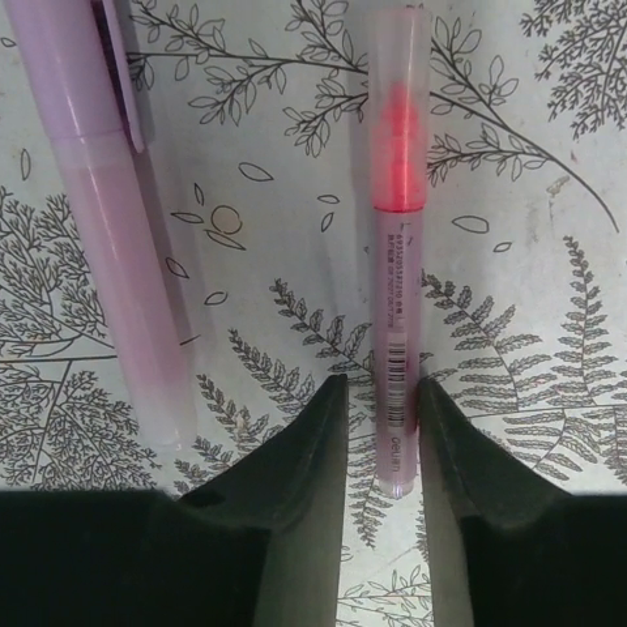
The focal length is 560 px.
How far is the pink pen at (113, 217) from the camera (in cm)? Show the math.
Real size ≈ 1.4 cm
Opposite edges: (77, 229), (144, 207)
Size in the image = √((144 − 77)² + (229 − 207)²) = 71 px
Distance from the camera = focal length × real size / size in the image = 560 × 1.4 / 71 = 11.0 cm
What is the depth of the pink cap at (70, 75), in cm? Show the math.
Real size ≈ 1.7 cm
Opposite edges: (31, 85), (124, 62)
Size in the image = √((124 − 31)² + (85 − 62)²) = 96 px
Distance from the camera = focal length × real size / size in the image = 560 × 1.7 / 96 = 9.9 cm
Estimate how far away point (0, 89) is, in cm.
12.6
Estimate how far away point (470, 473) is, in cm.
8.6
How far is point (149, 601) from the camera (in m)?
0.037
